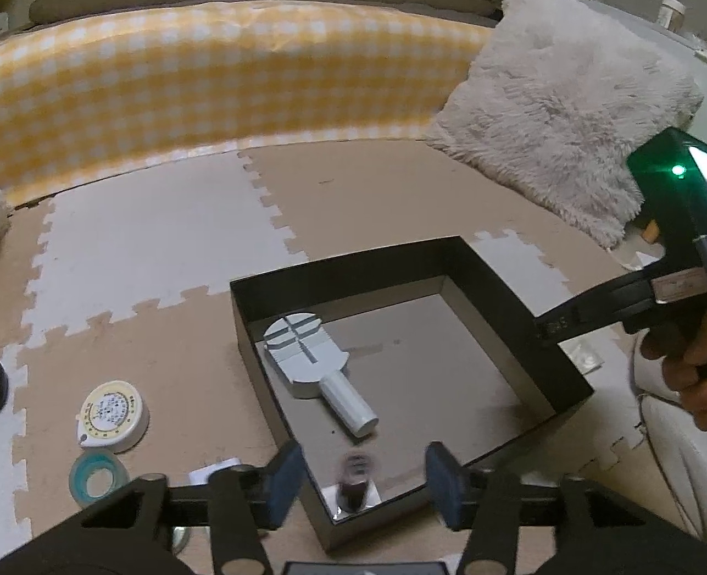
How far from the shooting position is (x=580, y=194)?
0.537 meters

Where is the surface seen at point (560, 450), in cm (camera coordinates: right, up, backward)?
(16.7, -12.5, -27.9)

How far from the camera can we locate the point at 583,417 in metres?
0.306

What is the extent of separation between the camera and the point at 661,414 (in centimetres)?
28.9

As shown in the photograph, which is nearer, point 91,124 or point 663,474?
point 663,474

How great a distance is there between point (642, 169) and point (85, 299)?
0.433 m

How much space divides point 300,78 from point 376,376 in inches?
17.22

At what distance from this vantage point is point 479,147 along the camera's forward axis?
60.8 cm

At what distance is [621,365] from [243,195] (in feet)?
1.557

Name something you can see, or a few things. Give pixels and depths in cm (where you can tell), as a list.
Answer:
- round tape measure (112, 415): 23.8 cm
- small dark cylinder (357, 481)
- black open box (507, 295): 30.7 cm
- yellow checked cushion (200, 81): 46.7 cm
- teal tape roll (95, 474): 21.9 cm

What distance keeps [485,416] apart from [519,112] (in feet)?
1.548

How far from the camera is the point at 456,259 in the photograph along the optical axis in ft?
1.165

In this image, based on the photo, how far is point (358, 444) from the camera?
26.5 cm

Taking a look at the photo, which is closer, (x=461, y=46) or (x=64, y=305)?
(x=64, y=305)

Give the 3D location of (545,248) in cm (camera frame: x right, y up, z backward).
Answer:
(24.9, 5.8, -49.6)

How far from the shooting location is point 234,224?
0.439 m

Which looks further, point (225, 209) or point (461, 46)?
point (461, 46)

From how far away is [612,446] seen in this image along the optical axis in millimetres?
286
